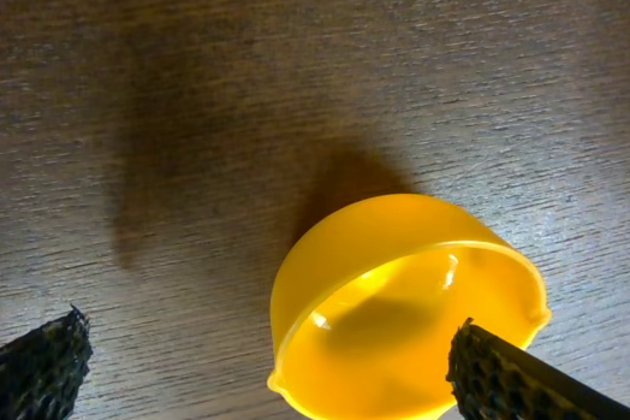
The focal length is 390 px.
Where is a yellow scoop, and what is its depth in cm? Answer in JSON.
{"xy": [393, 309], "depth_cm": 12.2}
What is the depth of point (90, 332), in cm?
11.7
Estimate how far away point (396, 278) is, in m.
0.120
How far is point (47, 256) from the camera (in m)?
0.106
